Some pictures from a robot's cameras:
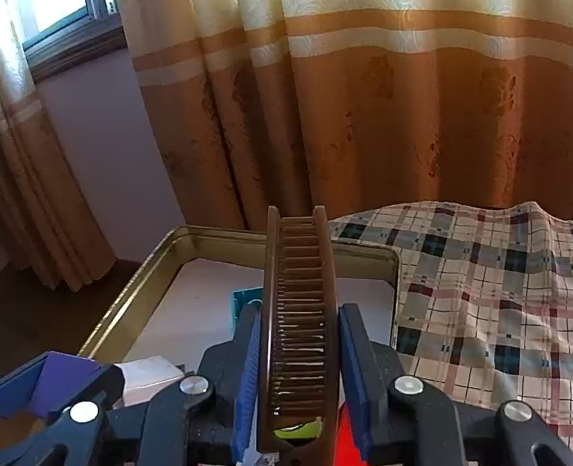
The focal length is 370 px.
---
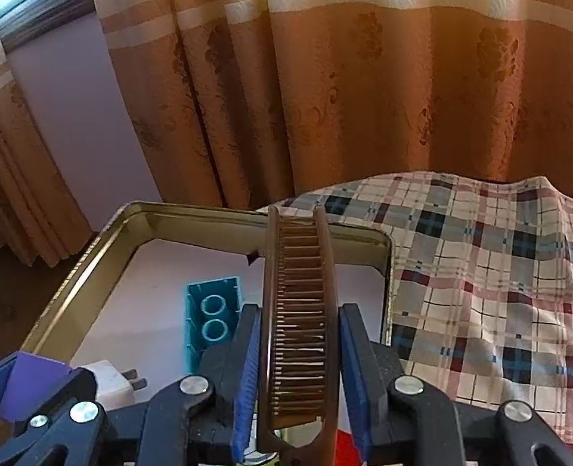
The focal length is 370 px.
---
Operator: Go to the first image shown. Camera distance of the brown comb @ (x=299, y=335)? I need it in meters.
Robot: roughly 0.113 m
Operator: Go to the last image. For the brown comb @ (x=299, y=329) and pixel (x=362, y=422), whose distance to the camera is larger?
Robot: the brown comb @ (x=299, y=329)
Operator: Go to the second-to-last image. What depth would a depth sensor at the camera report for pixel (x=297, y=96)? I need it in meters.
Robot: roughly 0.577 m
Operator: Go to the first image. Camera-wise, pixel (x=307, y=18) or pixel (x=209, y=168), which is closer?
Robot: pixel (x=307, y=18)
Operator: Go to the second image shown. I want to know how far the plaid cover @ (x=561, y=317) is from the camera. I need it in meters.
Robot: roughly 0.199 m
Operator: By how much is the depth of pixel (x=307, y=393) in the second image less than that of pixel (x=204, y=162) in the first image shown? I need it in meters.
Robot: 0.587 m
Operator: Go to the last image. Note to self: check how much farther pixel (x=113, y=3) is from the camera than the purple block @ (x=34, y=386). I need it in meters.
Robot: roughly 0.358 m
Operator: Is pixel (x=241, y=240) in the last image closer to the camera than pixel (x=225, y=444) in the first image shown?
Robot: nope
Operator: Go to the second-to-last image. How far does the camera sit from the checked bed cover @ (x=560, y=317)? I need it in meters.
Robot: roughly 0.233 m
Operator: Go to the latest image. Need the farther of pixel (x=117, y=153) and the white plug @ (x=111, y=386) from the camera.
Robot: pixel (x=117, y=153)
